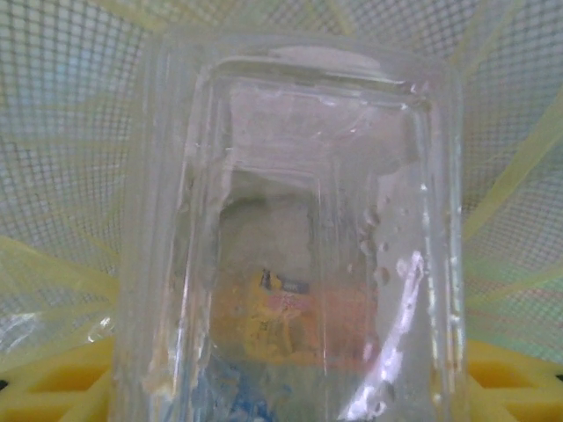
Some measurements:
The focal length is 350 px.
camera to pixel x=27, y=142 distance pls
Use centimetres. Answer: 10.5 cm.
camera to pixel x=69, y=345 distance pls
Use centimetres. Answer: 16.7 cm.
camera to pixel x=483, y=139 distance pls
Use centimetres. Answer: 13.0 cm.
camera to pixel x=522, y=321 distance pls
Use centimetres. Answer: 16.7 cm.
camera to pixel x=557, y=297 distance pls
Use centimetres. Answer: 14.6 cm.
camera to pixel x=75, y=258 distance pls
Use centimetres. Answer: 15.0 cm.
